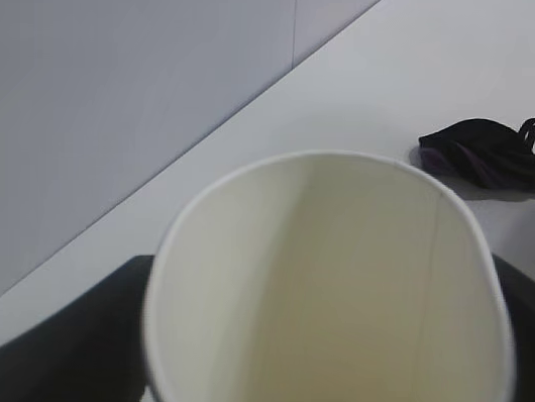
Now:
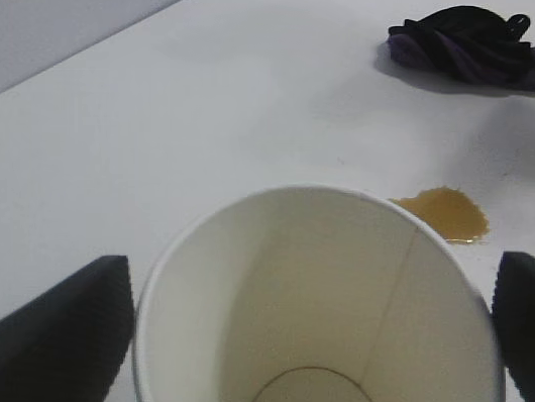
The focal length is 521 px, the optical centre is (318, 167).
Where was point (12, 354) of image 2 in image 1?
on the gripper
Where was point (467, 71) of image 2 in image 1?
[489, 180]
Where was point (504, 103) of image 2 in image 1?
[522, 207]
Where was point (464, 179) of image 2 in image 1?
hidden
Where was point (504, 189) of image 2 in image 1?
hidden
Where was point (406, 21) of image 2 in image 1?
[434, 135]
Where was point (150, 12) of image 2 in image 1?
[211, 128]
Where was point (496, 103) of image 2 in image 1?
[515, 207]
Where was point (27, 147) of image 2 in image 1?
hidden
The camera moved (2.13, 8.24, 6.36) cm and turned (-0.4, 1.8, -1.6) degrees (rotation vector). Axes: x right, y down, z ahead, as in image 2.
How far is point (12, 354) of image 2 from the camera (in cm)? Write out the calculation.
Match in image 1: it moves with the camera, so can't triangulate
Depth: about 7.8 cm
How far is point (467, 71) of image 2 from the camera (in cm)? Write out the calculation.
Match in image 1: (489, 180)
Lens distortion: small
Corrected for the turn = (489, 180) rotated by (0.4, -1.8, 1.6) degrees = (471, 181)
Disparity in y = 181 - 71 = 110 px
Pixels from centre = 181 - 167 = 14 px
Depth = (focal length * move down - pixels from centre * move ahead) / disparity = (521 * 8.24 - 14 * 6.36) / 110 = (4293.04 - 89.04) / 110 = 4204 / 110 = 38.2 cm
